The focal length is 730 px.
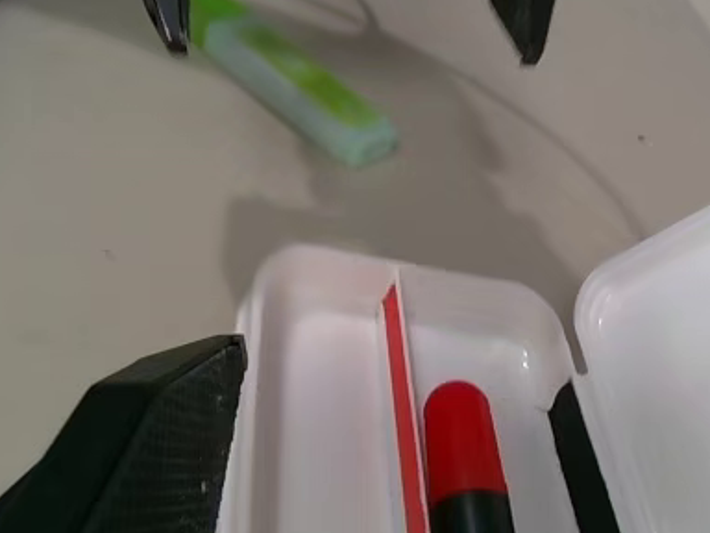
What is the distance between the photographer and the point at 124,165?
0.234 meters

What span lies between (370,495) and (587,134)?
0.212 metres

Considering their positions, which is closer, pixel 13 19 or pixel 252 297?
pixel 252 297

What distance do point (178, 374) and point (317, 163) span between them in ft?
0.596

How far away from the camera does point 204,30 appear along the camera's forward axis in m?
0.281

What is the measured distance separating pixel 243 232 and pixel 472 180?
0.309ft

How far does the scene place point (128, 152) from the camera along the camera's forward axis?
238 millimetres

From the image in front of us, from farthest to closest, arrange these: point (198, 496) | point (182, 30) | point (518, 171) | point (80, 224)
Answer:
1. point (518, 171)
2. point (80, 224)
3. point (182, 30)
4. point (198, 496)

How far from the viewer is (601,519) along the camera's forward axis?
0.173m

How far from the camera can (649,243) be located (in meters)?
0.204

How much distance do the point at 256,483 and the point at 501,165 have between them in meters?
0.171

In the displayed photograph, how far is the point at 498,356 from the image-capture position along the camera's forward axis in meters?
0.212

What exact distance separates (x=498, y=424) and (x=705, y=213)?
0.270ft

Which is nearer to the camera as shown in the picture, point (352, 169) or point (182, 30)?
point (182, 30)

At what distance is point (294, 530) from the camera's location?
0.163 meters

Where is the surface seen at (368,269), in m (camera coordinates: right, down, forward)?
(0.004, 0.001, 0.204)

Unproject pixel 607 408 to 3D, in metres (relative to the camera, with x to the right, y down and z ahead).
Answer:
(0.070, 0.039, 0.194)

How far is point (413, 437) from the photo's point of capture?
178mm

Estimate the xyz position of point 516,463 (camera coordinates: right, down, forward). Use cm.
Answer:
(4.4, 5.3, 19.1)

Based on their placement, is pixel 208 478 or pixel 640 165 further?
pixel 640 165

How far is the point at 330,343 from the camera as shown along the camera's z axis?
0.201 m

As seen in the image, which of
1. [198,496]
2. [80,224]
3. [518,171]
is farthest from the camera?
[518,171]
